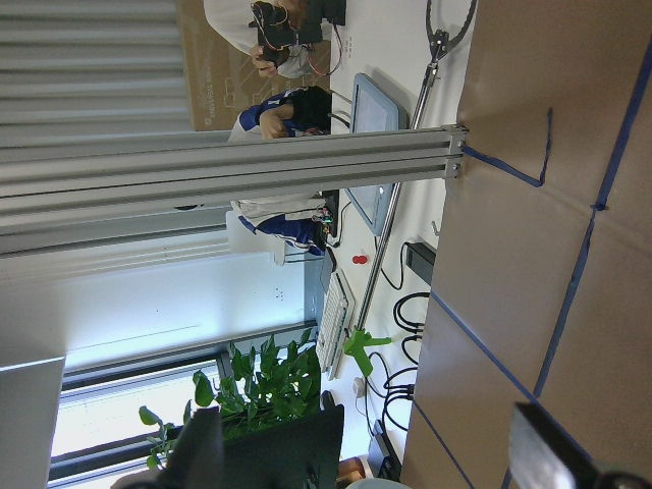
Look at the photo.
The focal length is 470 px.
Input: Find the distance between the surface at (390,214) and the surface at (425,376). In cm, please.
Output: 30
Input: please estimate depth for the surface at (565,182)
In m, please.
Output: 0.47
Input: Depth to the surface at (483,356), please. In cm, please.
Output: 65
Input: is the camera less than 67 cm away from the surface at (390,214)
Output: nope
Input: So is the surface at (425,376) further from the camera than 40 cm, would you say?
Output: yep
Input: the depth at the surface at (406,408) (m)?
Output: 1.00
